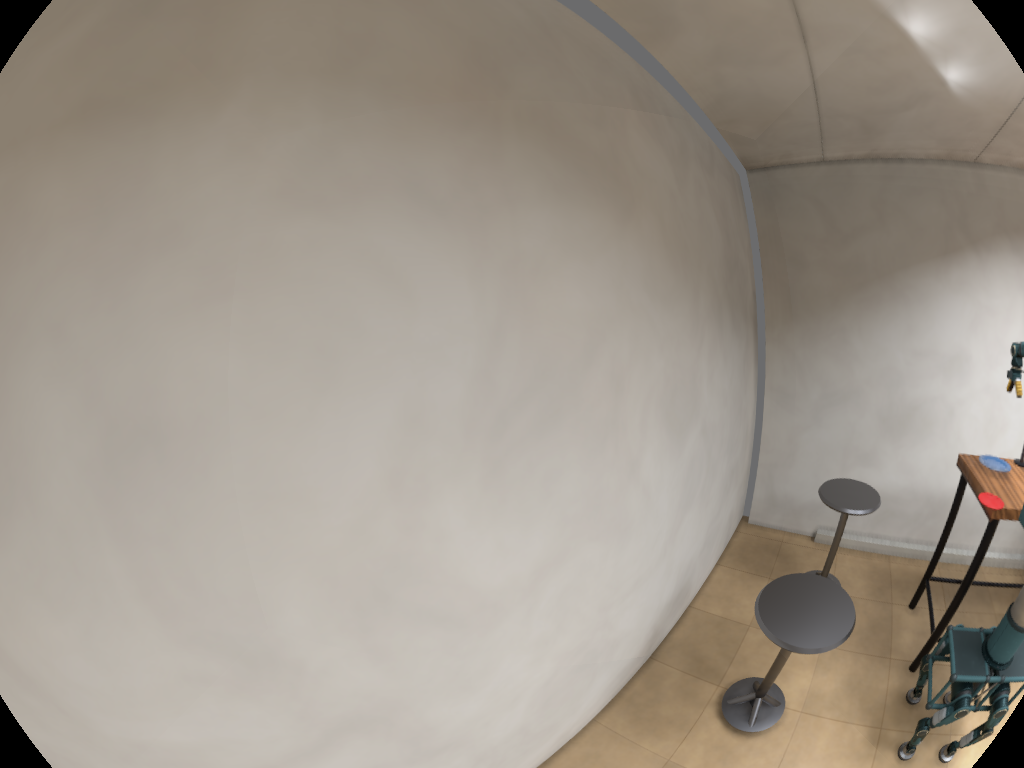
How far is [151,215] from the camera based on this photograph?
22.7cm

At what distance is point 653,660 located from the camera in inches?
51.63

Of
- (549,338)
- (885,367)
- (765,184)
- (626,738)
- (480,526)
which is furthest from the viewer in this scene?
(765,184)

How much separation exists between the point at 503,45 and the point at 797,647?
171.8 centimetres

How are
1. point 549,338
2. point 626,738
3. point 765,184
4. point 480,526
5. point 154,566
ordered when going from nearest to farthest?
point 154,566, point 480,526, point 549,338, point 626,738, point 765,184

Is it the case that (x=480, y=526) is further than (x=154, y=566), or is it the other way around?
(x=480, y=526)

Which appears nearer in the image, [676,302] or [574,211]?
[574,211]

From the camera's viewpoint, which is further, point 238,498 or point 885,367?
point 885,367

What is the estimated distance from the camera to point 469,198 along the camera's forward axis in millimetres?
518

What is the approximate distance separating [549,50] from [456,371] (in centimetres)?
81.8

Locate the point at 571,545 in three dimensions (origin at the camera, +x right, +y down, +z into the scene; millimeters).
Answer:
(136, 369, 761)

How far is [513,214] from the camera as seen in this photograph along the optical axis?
0.581m

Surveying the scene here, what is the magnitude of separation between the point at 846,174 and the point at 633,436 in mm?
2324

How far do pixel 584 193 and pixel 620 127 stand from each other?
1.170ft

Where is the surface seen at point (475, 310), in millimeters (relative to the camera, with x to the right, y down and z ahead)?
(-56, -113, 545)

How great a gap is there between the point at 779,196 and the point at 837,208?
0.417 meters

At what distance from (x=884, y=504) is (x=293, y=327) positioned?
121.44 inches

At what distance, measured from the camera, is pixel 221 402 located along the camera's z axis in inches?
12.41

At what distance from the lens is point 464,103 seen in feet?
1.600

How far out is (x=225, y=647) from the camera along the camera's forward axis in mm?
288

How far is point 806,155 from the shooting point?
4.508 ft

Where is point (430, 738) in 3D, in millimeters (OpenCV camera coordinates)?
(-183, 797, 517)

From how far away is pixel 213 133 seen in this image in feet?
0.832
